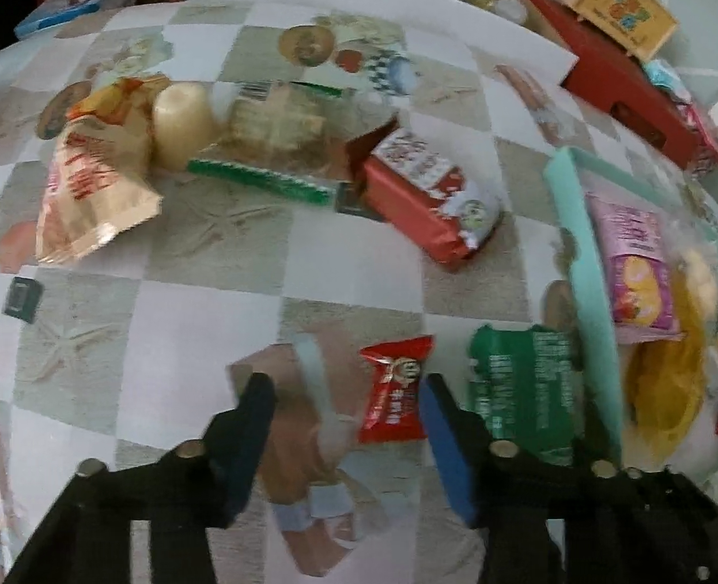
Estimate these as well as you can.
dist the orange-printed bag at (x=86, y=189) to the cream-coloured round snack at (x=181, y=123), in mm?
52
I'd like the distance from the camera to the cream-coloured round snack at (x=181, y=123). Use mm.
130
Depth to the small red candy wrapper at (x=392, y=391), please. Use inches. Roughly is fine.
5
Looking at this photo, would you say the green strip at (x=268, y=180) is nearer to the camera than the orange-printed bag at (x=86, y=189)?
nope
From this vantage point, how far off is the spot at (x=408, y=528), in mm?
120
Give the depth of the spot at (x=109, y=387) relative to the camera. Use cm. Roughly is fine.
11
